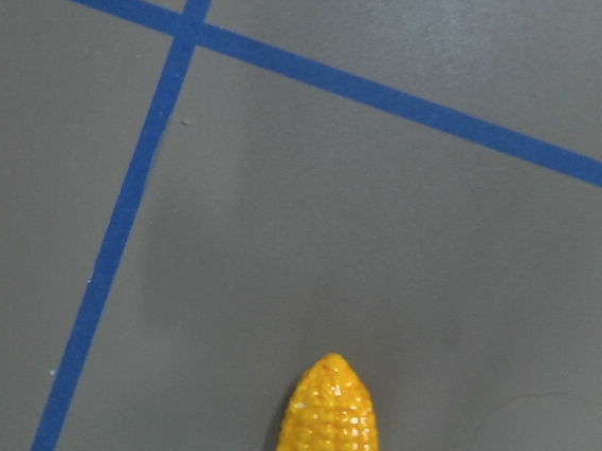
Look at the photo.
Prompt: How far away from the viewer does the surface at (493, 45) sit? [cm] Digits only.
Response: 20.6

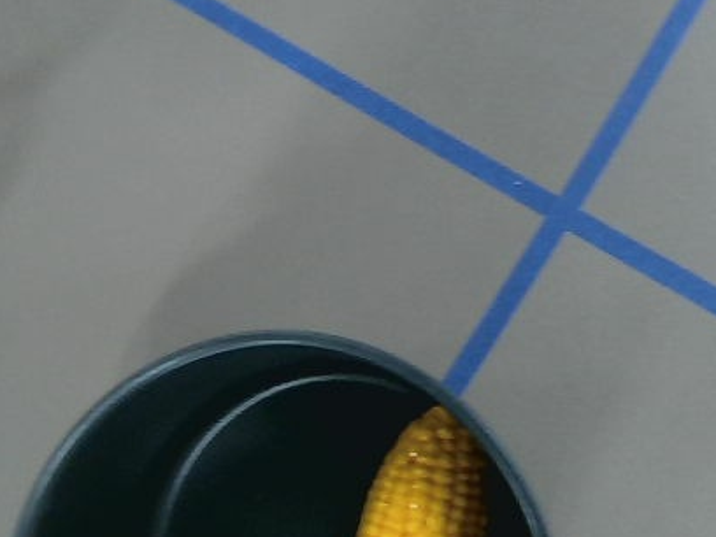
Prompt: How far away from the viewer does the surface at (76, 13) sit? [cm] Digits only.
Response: 38.3

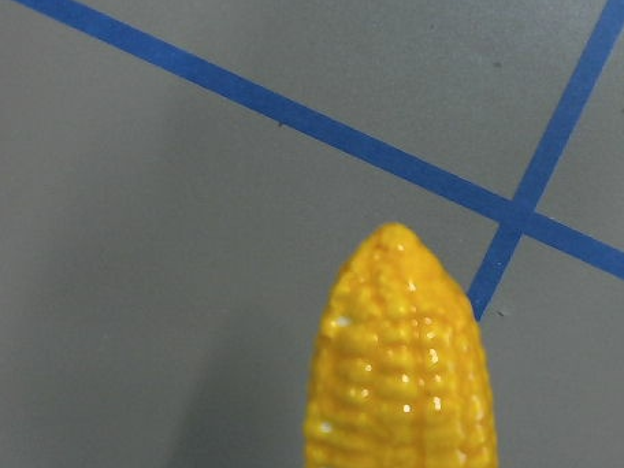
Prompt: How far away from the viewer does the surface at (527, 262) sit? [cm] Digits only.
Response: 25.5

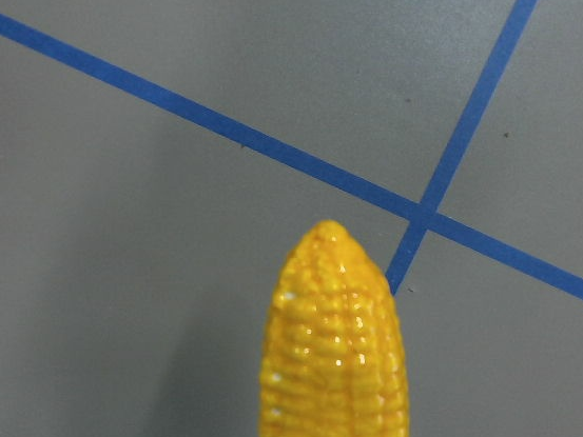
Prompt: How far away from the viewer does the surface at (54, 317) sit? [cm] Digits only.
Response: 26.3

